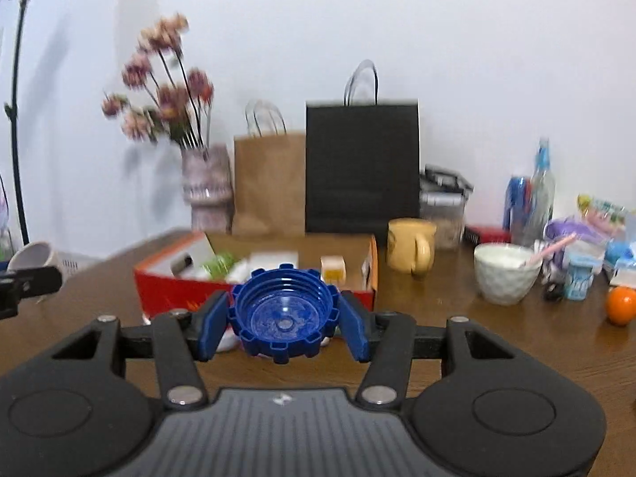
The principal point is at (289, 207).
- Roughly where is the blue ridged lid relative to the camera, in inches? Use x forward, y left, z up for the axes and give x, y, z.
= 5.4, 0.0, -1.6
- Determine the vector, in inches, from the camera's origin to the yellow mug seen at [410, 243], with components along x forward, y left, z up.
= 22.5, -9.0, -1.7
